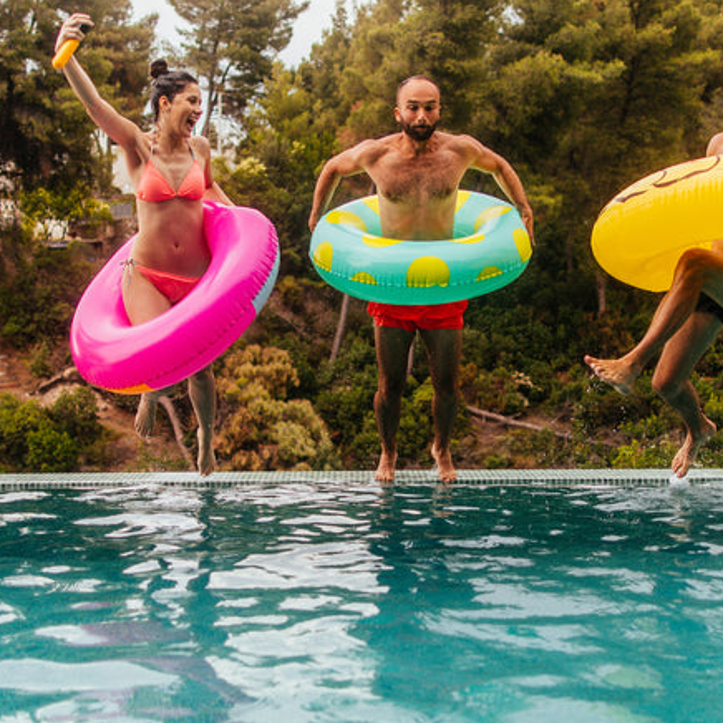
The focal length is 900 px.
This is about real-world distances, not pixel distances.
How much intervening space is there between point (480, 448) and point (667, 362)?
9.70 metres

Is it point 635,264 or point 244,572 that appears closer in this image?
point 244,572

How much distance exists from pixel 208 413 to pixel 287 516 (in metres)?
0.88

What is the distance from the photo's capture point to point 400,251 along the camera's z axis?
527cm

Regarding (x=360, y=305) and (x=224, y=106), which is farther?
(x=224, y=106)

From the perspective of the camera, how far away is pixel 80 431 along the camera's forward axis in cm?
1440

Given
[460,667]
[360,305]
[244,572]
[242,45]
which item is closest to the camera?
[460,667]

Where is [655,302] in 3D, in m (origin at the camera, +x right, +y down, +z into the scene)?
(5.64, -1.13, 16.80)

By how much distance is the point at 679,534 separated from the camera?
4428 millimetres

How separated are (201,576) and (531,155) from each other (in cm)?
1378

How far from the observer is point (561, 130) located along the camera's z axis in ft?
52.1

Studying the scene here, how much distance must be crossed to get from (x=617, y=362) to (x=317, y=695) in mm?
3020

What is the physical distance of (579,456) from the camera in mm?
13607

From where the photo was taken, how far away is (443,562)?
3.92 meters

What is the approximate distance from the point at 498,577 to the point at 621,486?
9.90ft

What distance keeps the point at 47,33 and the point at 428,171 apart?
1528 centimetres

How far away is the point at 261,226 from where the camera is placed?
506cm

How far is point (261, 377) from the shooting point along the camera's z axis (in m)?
14.0

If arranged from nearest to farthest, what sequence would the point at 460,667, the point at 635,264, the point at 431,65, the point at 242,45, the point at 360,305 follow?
1. the point at 460,667
2. the point at 635,264
3. the point at 431,65
4. the point at 360,305
5. the point at 242,45

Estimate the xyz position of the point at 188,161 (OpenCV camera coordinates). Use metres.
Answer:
(-0.99, -1.15, 5.17)

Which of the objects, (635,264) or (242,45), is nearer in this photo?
(635,264)

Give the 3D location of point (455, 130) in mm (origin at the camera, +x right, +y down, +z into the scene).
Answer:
(1633, -4030, 15369)

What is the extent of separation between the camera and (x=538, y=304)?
16885 mm
